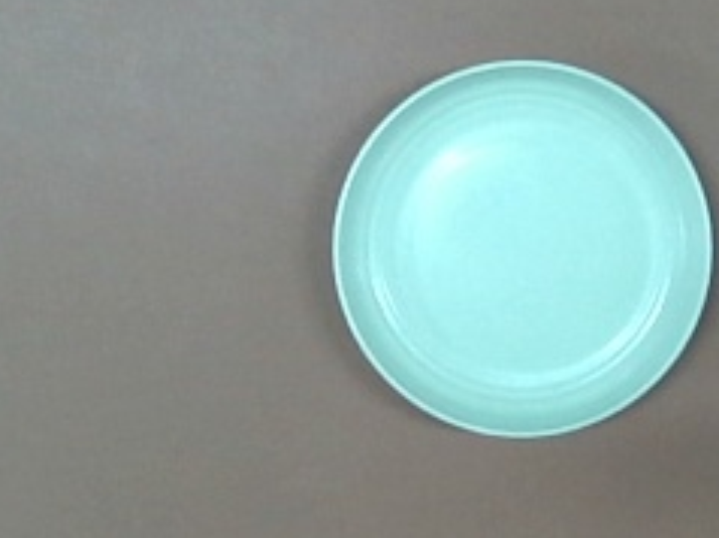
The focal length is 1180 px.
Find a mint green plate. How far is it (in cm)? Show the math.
Position in the image: (521, 210)
Endpoints: (333, 249), (711, 249)
Apparent size = 711 - 333 = 378 px
Physical size ≈ 19.9 cm
Distance = focal length * physical size / apparent size = 1180 * 19.9 / 378 = 62.1 cm
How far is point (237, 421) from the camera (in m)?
0.651
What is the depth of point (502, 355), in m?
0.643
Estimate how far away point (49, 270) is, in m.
0.640
